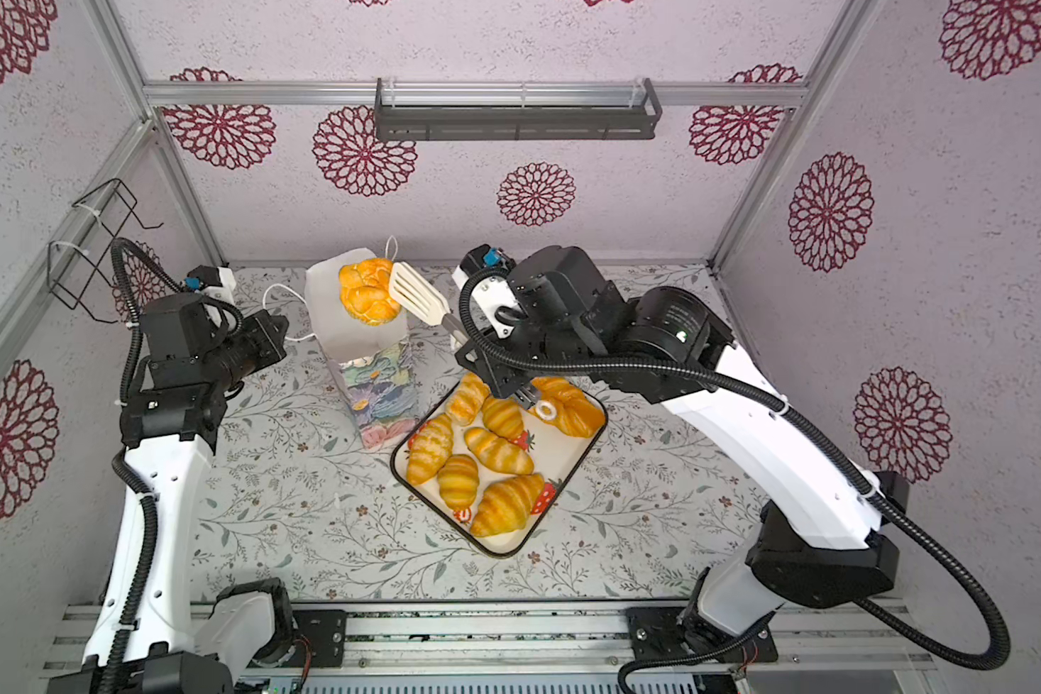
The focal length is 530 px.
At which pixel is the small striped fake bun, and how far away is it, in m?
(458, 473), 0.873 m
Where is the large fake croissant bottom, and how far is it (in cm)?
(505, 507), 83.0 cm
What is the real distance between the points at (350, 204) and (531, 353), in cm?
77.3
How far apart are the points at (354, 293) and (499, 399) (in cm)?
23.8
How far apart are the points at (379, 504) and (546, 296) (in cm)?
59.4
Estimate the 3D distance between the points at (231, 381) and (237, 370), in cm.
1.4
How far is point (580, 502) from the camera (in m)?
0.888
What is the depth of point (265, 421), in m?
0.984
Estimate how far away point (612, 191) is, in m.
1.146
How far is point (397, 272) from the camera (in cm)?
64.0
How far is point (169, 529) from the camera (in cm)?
43.9
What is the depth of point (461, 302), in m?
0.476
